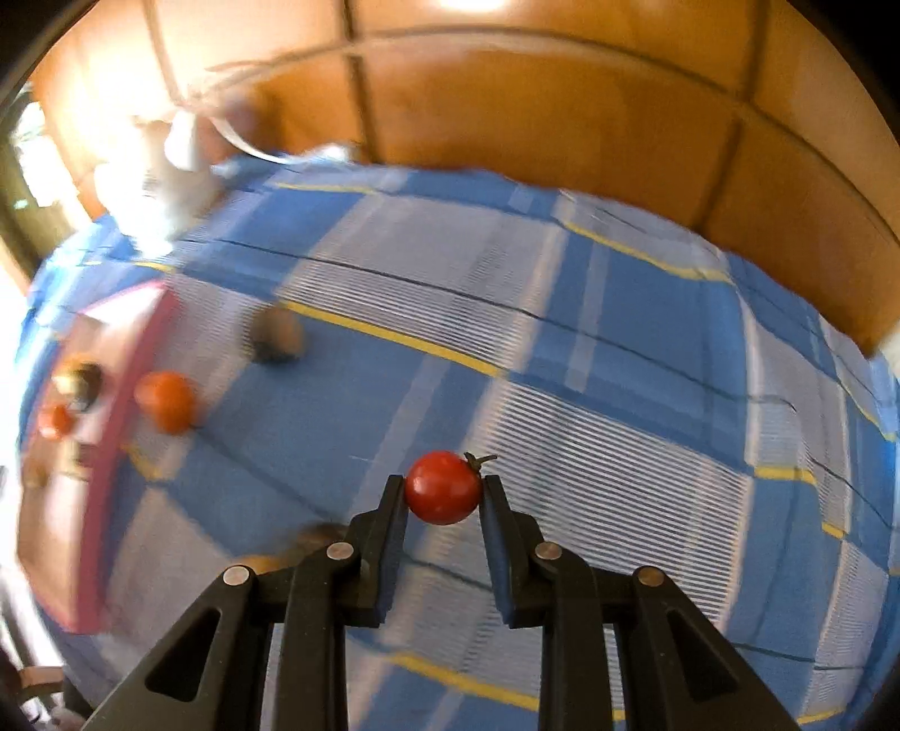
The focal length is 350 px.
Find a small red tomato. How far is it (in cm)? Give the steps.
Location: (442, 481)
Opposite edges: (405, 485), (481, 490)
Apparent size = √((481 - 405)² + (490 - 485)²) = 76 px
True size ≈ 2.6 cm
Depth = focal length · true size / apparent size = 350 · 2.6 / 76 = 12.0 cm
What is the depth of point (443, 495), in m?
0.109
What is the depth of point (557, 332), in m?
0.204
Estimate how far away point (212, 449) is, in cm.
17.8
